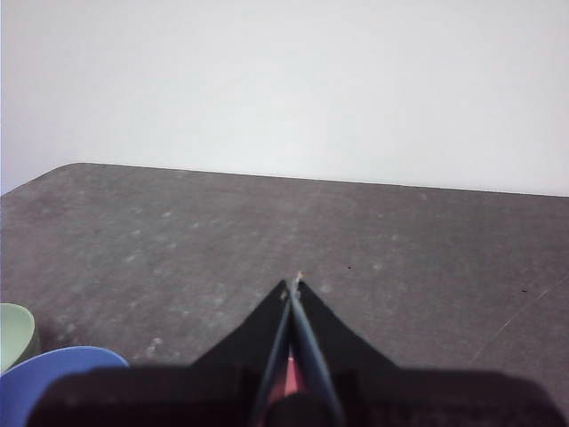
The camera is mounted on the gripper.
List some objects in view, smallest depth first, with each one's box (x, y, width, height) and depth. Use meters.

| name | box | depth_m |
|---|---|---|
| blue bowl | [0, 346, 128, 81] | 0.356 |
| light green cup | [0, 303, 40, 70] | 0.432 |

